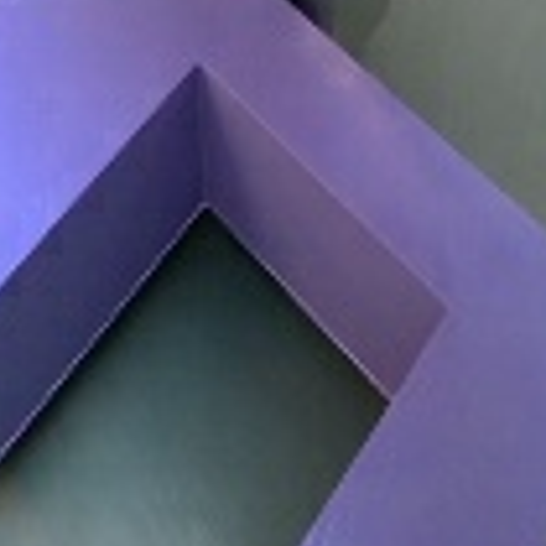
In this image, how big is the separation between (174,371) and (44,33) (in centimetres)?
4.7

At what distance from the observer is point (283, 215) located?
0.436 feet

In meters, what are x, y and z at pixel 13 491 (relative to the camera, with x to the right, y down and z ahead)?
(-0.041, 0.026, 0.130)

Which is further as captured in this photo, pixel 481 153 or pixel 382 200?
pixel 481 153

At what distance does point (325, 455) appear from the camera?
133 millimetres

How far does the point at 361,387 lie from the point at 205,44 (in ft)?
0.162

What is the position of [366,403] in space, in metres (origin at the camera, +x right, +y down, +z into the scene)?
(0.015, 0.015, 0.137)

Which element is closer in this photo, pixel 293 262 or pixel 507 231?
pixel 507 231

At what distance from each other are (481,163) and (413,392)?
0.056 meters

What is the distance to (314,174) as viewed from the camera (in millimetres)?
120

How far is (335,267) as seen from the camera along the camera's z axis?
0.130 m

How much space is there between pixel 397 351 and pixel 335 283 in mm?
12

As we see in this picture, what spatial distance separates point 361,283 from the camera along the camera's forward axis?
12.6 cm

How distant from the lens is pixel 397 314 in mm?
124

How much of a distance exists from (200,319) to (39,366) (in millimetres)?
27

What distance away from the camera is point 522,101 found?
6.23 inches

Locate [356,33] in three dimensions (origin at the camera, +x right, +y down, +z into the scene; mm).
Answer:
(15, -33, 149)

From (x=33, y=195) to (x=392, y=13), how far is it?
8.3cm

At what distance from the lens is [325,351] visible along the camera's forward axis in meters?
0.139

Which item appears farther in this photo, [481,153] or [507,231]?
[481,153]

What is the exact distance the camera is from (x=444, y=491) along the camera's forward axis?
0.343 feet
